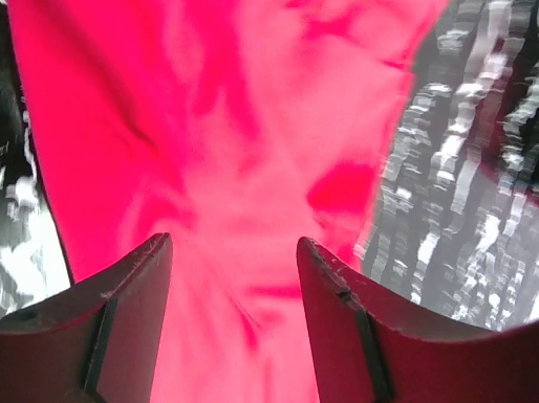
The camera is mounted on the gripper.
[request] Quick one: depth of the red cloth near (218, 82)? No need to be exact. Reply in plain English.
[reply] The red cloth near (218, 82) lies at roughly 18 cm from the camera.
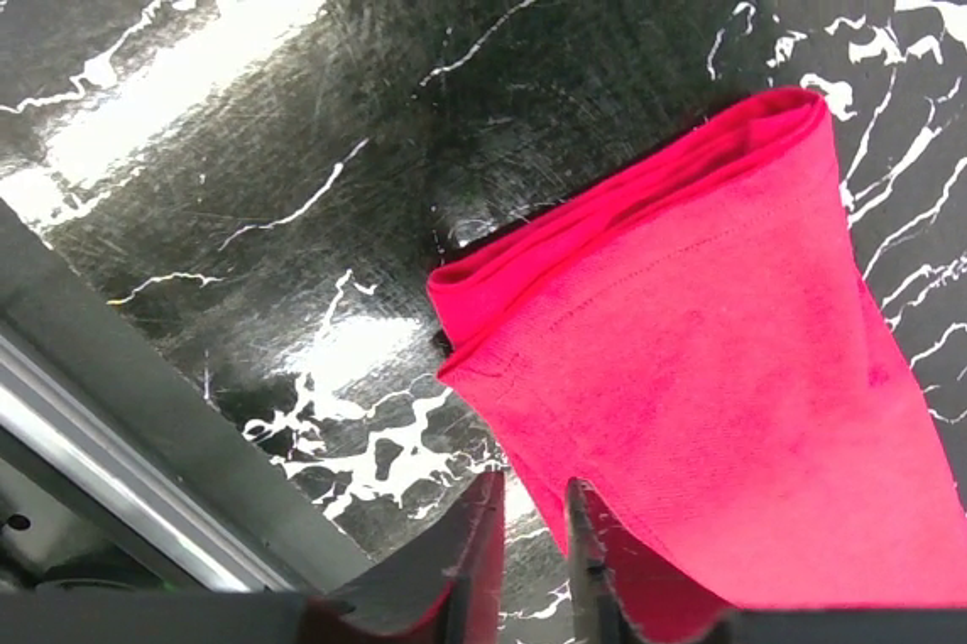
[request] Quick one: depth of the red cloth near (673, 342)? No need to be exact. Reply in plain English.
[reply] The red cloth near (673, 342) lies at roughly 22 cm from the camera.
